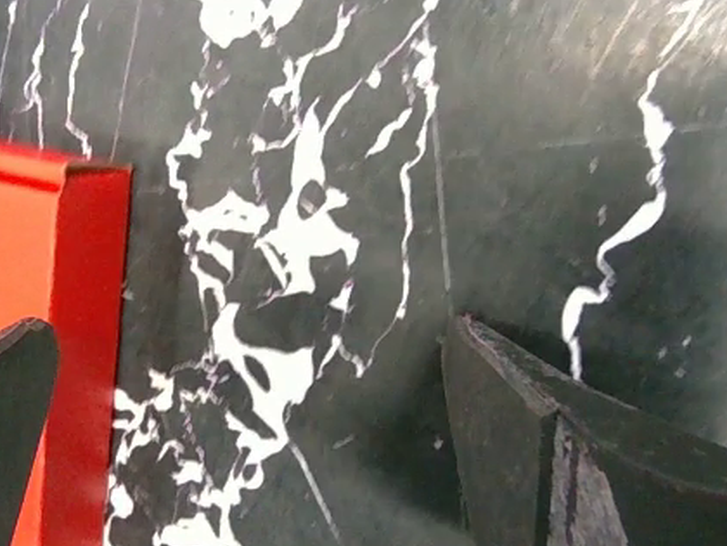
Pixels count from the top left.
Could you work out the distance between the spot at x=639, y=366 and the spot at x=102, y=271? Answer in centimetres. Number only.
12
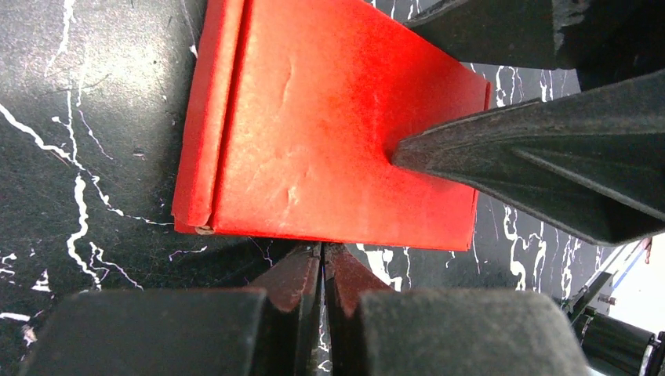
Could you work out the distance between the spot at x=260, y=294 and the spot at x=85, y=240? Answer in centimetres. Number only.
9
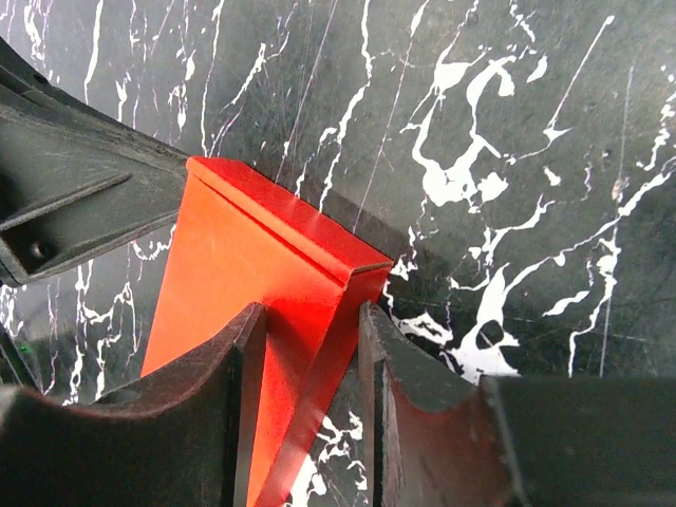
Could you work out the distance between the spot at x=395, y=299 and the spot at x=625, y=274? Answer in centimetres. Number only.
6
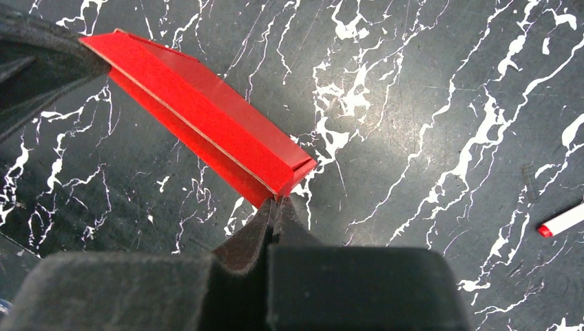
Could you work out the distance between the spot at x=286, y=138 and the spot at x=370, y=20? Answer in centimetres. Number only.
11
